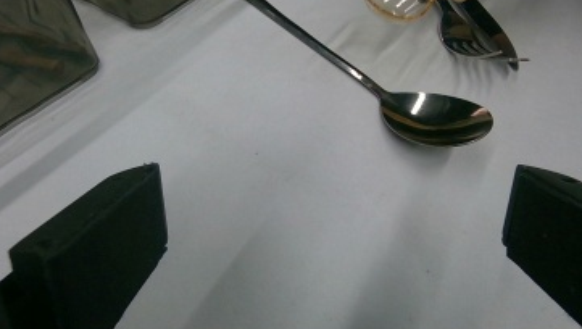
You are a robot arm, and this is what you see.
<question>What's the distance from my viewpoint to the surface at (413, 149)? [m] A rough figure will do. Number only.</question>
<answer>0.16</answer>
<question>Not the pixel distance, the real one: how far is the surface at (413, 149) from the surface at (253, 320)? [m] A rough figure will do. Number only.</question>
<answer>0.10</answer>
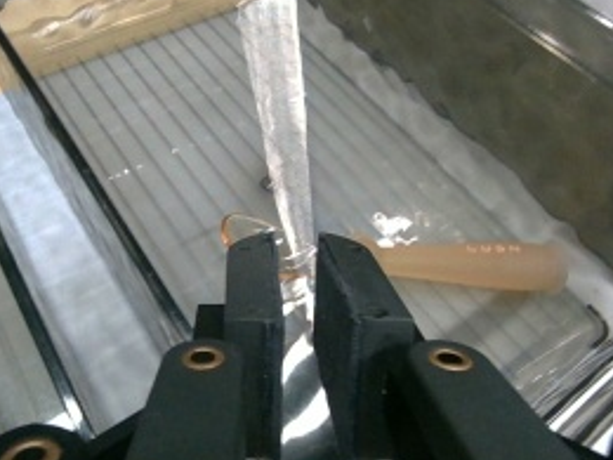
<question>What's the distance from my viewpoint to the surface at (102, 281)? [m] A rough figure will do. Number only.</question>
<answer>0.19</answer>
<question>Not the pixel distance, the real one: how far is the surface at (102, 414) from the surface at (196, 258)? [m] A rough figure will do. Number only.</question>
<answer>0.07</answer>
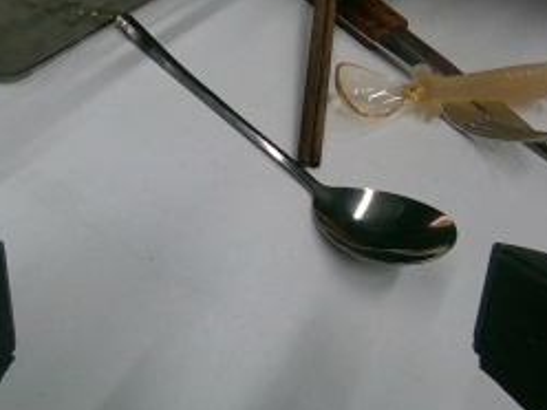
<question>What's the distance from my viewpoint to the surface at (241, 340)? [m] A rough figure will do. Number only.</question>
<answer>0.15</answer>
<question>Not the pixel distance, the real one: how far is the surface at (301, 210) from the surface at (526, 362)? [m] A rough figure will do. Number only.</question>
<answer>0.11</answer>
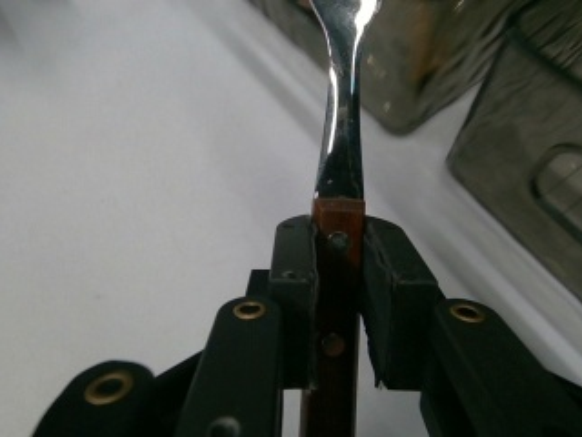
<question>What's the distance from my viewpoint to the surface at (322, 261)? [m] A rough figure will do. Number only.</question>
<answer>0.09</answer>
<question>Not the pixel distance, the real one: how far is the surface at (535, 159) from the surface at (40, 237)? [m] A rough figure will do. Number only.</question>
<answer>0.21</answer>
